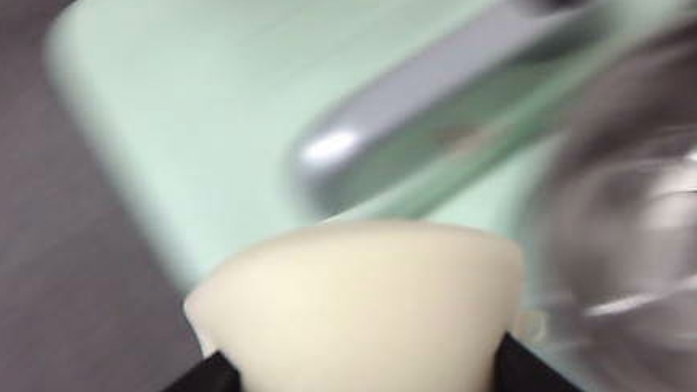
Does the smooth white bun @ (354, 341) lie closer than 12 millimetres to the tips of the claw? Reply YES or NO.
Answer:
NO
